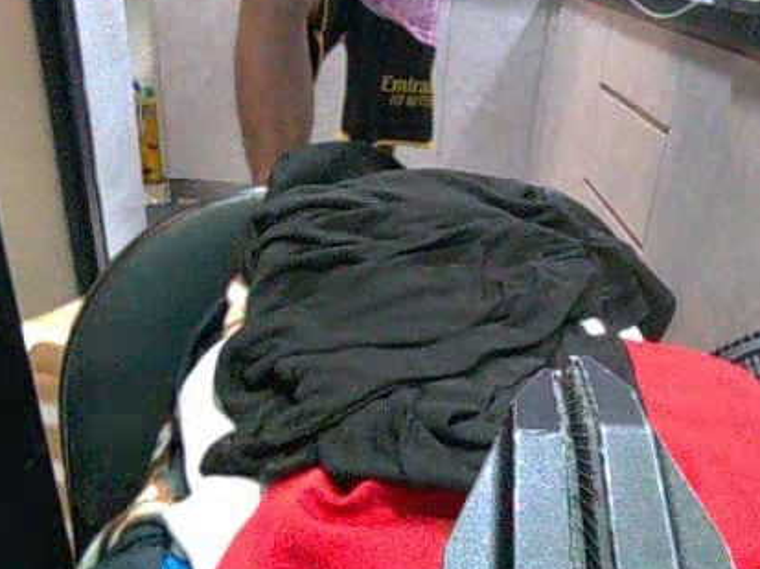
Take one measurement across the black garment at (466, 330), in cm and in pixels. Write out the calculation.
Physical span ≈ 18.8 cm
Edge pixels: (247, 320), (614, 338)
Span in the image = sqrt((614 - 247)^2 + (338 - 320)^2) = 367 px
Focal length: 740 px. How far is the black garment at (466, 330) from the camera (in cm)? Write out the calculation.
Depth = focal length * physical span / span in the image = 740 * 18.8 / 367 = 37.9 cm
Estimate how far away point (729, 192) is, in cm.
106.2
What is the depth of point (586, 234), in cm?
45.8
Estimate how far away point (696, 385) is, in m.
0.36
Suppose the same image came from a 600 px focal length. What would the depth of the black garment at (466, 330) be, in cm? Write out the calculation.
Depth = focal length * physical span / span in the image = 600 * 18.8 / 367 = 30.7 cm
